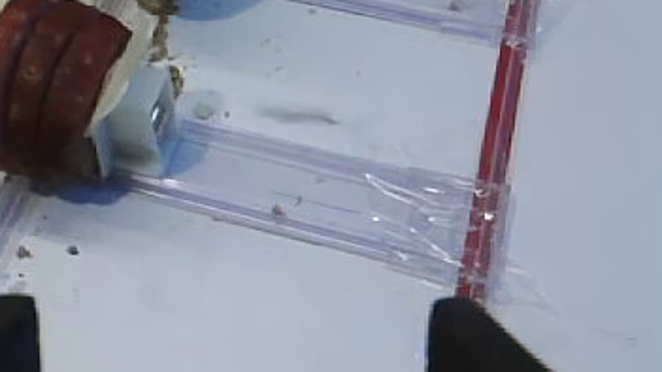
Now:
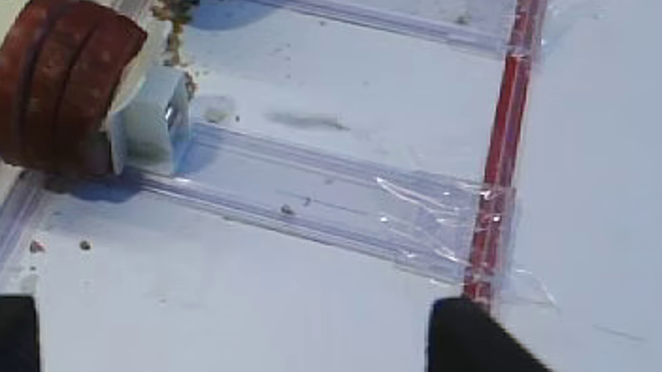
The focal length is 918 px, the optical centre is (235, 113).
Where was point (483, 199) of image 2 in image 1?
[476, 196]
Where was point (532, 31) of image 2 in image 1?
[528, 17]
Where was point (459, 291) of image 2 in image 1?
[453, 292]
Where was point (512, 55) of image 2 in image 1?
[506, 43]
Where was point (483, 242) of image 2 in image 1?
[477, 242]
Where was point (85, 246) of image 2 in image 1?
[73, 251]
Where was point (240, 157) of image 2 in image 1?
[230, 155]
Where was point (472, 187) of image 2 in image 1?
[465, 185]
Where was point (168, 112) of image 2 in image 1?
[155, 113]
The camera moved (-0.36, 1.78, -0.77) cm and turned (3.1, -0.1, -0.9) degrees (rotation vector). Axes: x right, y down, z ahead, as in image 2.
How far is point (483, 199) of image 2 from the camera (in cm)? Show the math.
Match in image 1: (476, 196)
Lens distortion: small
With the camera's turn undone = (476, 196) rotated by (-3.1, 0.1, 0.9) degrees = (478, 250)
Shift in y = 250 - 199 = 51 px
Pixels from centre = 250 - 113 = 137 px
Depth = (focal length × move down - pixels from centre × move ahead) / shift = (918 × 1.78 - 137 × (-0.77)) / 51 = (1634.04 - (-105.49)) / 51 = 1739.53 / 51 = 34.1 cm
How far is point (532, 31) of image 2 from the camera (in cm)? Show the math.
Match in image 1: (528, 17)
Lens distortion: small
With the camera's turn undone = (528, 17) rotated by (-3.1, 0.1, 0.9) degrees = (530, 72)
Shift in y = 72 - 31 = 41 px
Pixels from centre = 72 - 113 = -41 px
Depth = (focal length × move down - pixels from centre × move ahead) / shift = (918 × 1.78 - (-41) × (-0.77)) / 41 = (1634.04 - 31.57) / 41 = 1602.47 / 41 = 39.1 cm
